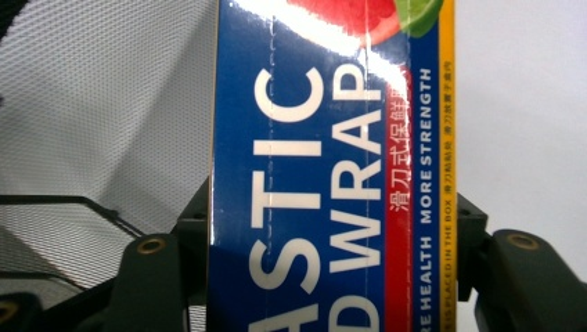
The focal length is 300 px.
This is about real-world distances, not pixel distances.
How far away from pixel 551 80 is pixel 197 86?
0.934 ft

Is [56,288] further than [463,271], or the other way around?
[56,288]

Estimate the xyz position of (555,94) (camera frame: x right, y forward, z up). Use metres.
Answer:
(0.196, 0.223, 0.053)

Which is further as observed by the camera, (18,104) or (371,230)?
(18,104)

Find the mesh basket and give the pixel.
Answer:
(89, 116)

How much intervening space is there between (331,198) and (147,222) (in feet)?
0.825

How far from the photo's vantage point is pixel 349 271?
6.6cm

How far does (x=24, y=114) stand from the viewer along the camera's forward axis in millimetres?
298

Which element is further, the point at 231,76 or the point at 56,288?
the point at 56,288

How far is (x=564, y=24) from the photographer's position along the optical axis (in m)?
0.227

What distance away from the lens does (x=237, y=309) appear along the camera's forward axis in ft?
0.222

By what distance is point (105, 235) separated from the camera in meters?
0.273

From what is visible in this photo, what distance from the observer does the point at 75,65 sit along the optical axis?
0.973 feet

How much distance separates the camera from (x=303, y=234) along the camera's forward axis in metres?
0.067

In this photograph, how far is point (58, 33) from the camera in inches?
11.97

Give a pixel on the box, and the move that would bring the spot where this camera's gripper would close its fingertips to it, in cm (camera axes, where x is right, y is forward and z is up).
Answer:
[326,172], offset (-0.1, -4.5, 0.5)

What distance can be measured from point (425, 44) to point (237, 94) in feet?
0.142

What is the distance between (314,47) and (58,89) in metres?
0.334

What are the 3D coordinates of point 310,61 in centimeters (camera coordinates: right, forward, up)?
(0.4, 6.7, 2.3)
